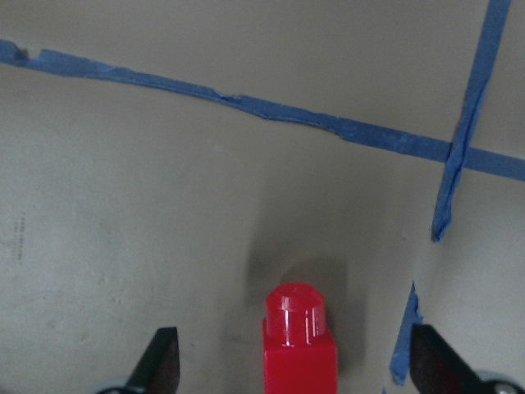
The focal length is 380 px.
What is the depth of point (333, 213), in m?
0.181
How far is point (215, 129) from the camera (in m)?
0.173
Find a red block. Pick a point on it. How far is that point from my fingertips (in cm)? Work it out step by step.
Where the fingertips would meet: pixel (292, 334), depth ≈ 16.0 cm
Red block: pixel (299, 345), depth ≈ 16.0 cm
Ahead = object depth - fingertip depth = 16.0 - 16.0 = 0.0 cm
Right of the fingertips ≈ 0.3 cm
Down from the fingertips ≈ 0.4 cm
Total distance = √(ahead² + right² + down²) = √(0.0² + 0.3² + 0.4²) = 0.5 cm
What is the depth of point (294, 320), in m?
0.162
